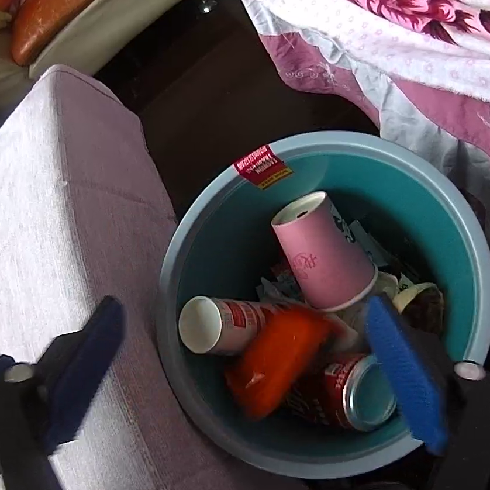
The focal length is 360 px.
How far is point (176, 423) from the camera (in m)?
0.203
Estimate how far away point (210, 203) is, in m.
0.278
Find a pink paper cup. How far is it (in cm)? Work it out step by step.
Location: (334, 272)
Opposite edges: (288, 204), (353, 302)
Span in the image = √((353 − 288)² + (302 − 204)²) = 118 px
True span ≈ 10.0 cm
Distance from the camera = focal length × true span / span in the image = 360 × 10.0 / 118 = 30.5 cm
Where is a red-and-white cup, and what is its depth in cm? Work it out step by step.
Location: (211, 325)
Opposite edges: (178, 322), (259, 331)
Span in the image = √((259 − 178)² + (331 − 322)²) = 81 px
True span ≈ 6.1 cm
Distance from the camera = focal length × true span / span in the image = 360 × 6.1 / 81 = 27.1 cm
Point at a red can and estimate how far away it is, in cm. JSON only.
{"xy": [351, 394], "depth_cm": 20.4}
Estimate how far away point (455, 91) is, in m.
0.164
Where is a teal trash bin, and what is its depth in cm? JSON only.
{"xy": [224, 243], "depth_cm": 30.3}
